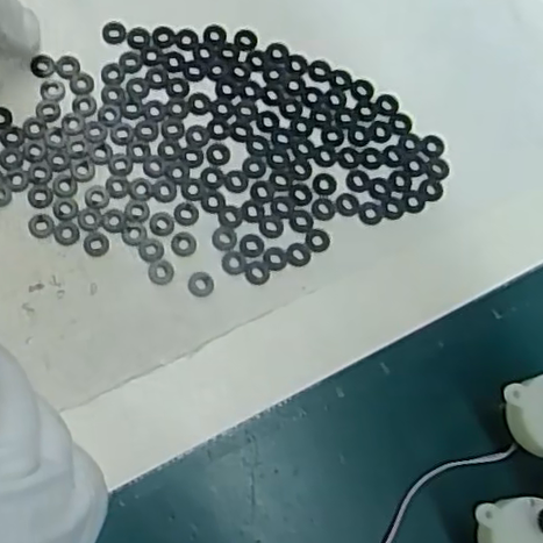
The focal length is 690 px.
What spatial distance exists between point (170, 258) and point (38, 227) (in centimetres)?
5.7

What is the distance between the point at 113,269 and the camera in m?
0.287

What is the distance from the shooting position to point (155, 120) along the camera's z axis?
0.309 meters

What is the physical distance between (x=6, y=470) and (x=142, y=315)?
0.096 meters

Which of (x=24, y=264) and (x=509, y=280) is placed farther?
(x=509, y=280)

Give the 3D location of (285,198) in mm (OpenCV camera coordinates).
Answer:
(5, -31, 312)

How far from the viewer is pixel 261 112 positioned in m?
0.322

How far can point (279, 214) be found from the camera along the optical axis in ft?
1.014

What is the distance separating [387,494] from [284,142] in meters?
0.157

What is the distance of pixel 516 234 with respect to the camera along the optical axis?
1.084 ft

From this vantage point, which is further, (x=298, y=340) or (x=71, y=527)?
(x=298, y=340)

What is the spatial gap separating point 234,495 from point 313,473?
0.033 meters

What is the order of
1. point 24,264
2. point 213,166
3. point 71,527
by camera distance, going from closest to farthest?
point 71,527
point 24,264
point 213,166

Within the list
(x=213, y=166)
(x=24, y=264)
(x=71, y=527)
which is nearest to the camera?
(x=71, y=527)

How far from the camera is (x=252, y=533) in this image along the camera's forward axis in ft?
0.880

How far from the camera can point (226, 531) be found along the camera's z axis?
266mm

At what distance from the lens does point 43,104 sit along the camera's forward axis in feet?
0.984

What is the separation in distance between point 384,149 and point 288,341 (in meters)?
0.099

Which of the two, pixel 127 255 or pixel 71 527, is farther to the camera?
pixel 127 255

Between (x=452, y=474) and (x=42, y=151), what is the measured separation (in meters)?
0.218

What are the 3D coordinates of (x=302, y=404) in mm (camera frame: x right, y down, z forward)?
(12, 55, 287)

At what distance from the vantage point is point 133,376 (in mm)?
274

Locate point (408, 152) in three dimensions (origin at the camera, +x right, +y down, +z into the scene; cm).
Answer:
(5.9, -5.2, 33.1)
